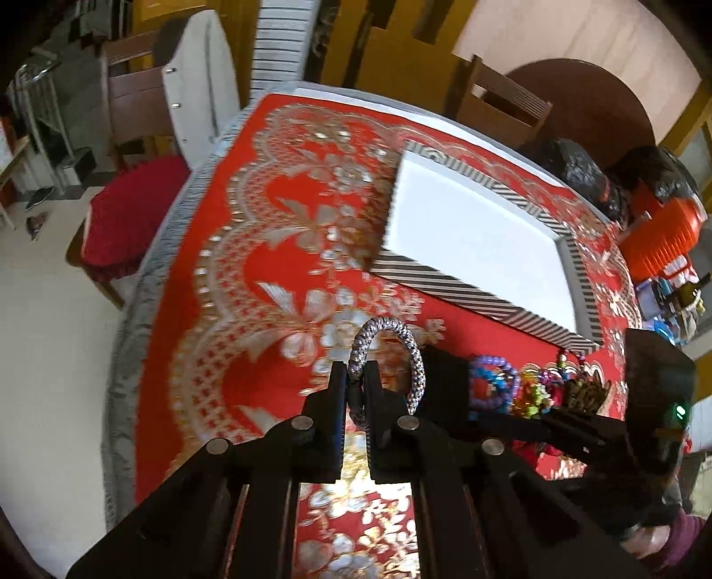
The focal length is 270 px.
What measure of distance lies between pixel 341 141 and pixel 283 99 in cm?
17.4

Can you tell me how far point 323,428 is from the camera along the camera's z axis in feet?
0.26

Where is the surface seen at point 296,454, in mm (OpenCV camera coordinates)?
(-17, 45, 68)

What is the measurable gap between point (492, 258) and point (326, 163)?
242 millimetres

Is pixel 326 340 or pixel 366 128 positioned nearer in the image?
pixel 326 340

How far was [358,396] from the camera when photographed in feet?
0.38

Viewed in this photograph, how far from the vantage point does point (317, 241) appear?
0.844ft

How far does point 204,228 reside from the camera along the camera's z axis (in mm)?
231

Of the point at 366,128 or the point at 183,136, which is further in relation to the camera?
the point at 183,136

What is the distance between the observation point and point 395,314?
24.3 centimetres

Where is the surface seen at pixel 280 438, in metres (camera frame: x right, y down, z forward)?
(-0.023, 0.041, 0.072)

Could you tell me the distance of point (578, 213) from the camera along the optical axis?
0.50 m

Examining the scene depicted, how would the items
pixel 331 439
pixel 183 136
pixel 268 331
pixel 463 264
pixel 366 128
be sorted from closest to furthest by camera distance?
pixel 331 439 → pixel 268 331 → pixel 463 264 → pixel 366 128 → pixel 183 136

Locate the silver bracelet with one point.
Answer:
(387,352)

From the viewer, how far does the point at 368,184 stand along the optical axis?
315mm

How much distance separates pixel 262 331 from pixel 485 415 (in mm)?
187

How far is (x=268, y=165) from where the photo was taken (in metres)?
0.29

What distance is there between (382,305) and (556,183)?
683mm
